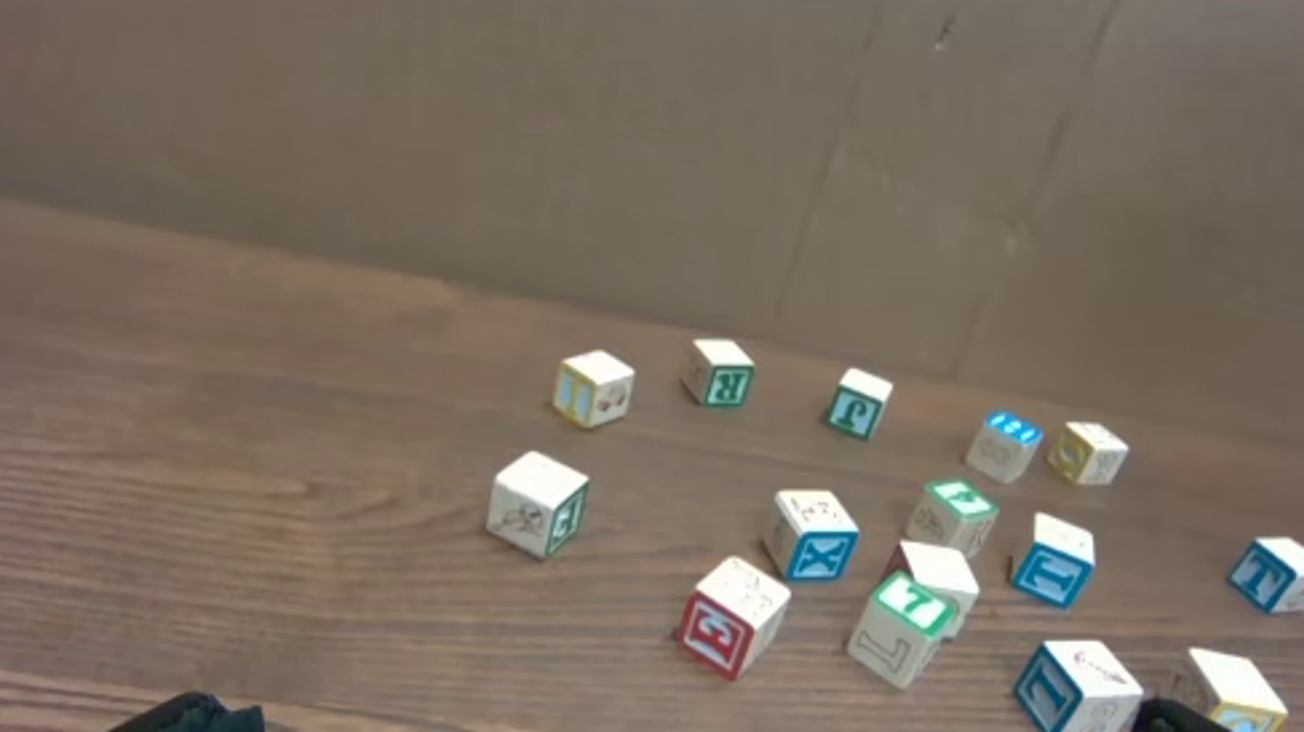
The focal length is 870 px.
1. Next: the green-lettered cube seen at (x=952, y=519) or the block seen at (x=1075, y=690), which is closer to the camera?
The block is closest.
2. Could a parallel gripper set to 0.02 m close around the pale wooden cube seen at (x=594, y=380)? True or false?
false
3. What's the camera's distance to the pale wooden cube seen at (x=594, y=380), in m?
That's 0.458 m.
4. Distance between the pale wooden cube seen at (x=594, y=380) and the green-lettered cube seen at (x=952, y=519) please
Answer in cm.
They're about 19.5 cm apart.
